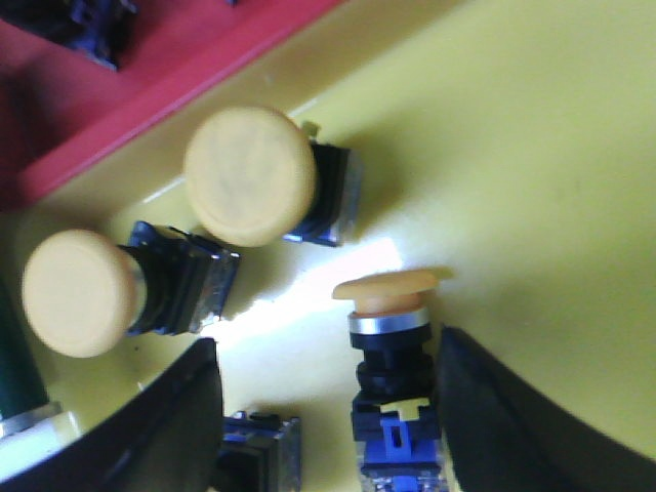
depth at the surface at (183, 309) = 190 mm
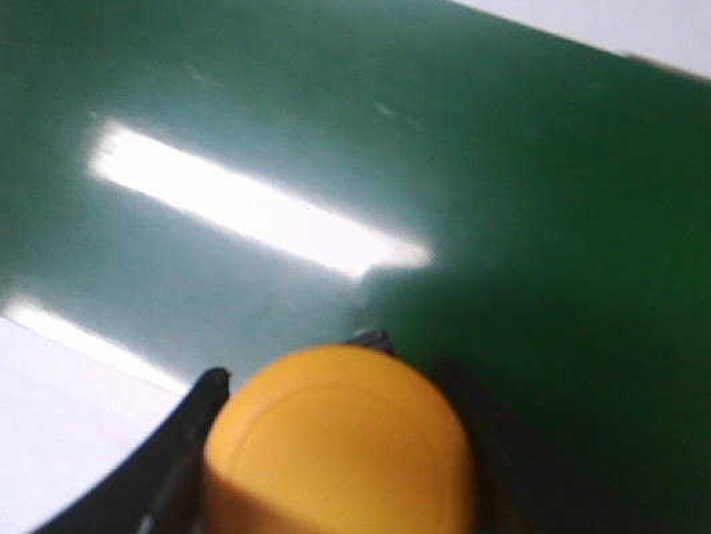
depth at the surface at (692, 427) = 192 mm
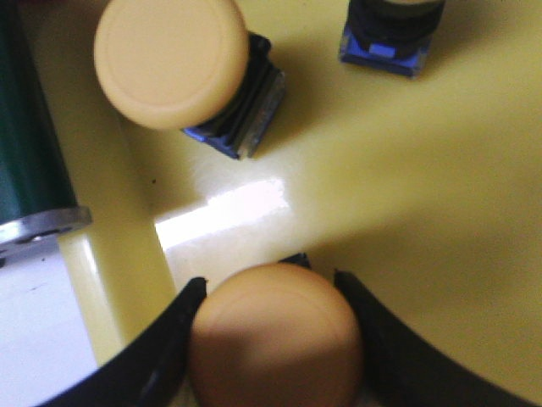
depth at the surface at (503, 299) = 156 mm
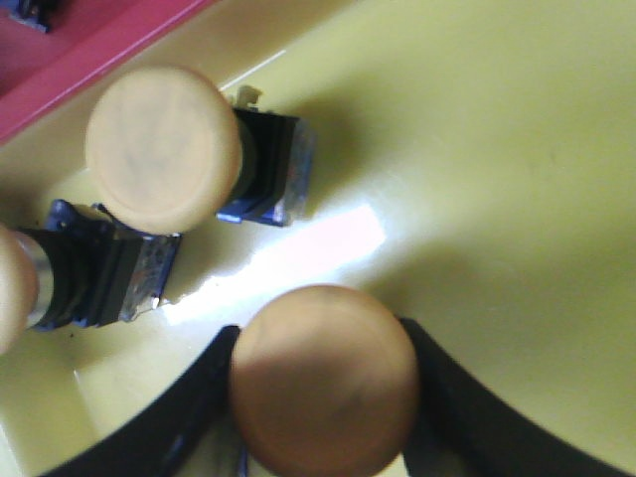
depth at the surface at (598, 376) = 153 mm
